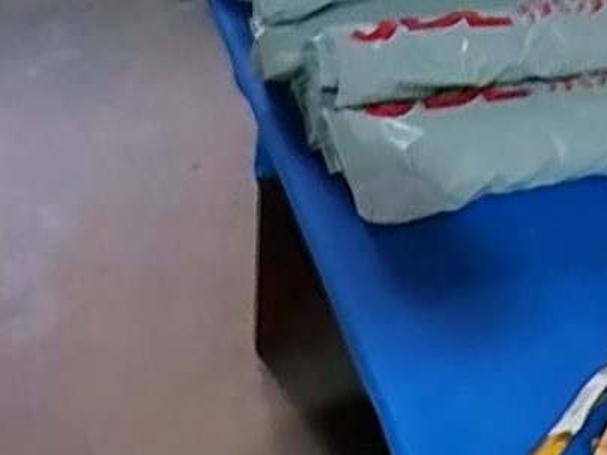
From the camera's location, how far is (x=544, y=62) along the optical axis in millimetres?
563

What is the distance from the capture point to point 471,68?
548 mm

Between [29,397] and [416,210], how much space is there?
841mm

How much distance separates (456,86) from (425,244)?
0.096 m

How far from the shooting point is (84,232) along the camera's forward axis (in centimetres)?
148.6

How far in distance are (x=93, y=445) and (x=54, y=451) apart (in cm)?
4.9

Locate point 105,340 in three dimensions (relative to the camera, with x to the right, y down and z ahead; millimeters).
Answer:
(-272, 155, 1244)

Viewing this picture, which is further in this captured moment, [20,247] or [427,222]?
[20,247]

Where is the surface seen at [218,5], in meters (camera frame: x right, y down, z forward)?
(-0.069, -0.180, 0.741)

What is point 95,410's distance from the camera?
1.185 metres

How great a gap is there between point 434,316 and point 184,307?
80.5cm

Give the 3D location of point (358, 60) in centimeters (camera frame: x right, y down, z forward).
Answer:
(3.2, -9.7, 53.3)

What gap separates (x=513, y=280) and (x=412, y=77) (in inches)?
5.17

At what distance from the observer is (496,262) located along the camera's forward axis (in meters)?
0.532

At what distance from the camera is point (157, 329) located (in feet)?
4.145

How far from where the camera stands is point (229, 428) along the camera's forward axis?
117.8 cm

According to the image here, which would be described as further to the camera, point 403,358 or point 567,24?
point 567,24

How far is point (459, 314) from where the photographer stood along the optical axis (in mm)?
510

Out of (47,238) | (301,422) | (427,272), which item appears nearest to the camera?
(427,272)

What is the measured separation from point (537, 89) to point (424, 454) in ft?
0.800

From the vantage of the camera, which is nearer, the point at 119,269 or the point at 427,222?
the point at 427,222

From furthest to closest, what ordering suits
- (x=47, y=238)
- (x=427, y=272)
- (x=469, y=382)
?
1. (x=47, y=238)
2. (x=427, y=272)
3. (x=469, y=382)

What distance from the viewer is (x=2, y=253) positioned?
149.4 centimetres
